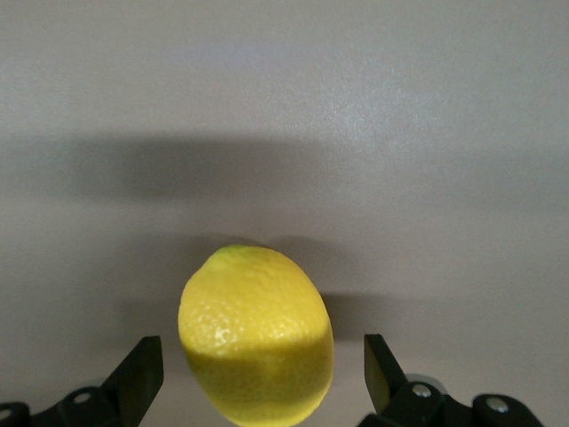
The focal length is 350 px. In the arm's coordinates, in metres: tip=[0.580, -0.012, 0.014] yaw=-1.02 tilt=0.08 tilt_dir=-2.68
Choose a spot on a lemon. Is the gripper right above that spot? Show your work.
Lemon: at (256, 334)
Going straight down, the gripper lands at: (264, 340)
Error right in the picture: about 0.001 m
Error up in the picture: about 0.024 m
Picture right, in the arm's axes = (cos(yaw), sin(yaw)) = (cos(-1.02), sin(-1.02)) = (0.523, -0.852)
Picture up, in the arm's axes = (-sin(yaw), cos(yaw)) = (0.852, 0.523)
Move = error right * picture right + error up * picture up = 0.001 * (0.523, -0.852) + 0.024 * (0.852, 0.523) = (0.021, 0.012) m
Goal = tip + move = (0.580, -0.012) + (0.021, 0.012) = (0.601, 0.000) m
Distance to move = sqrt(0.021^2 + 0.012^2) = 0.024 m
Lined up (within 0.02 m)? 0.024 >= 0.02, so no
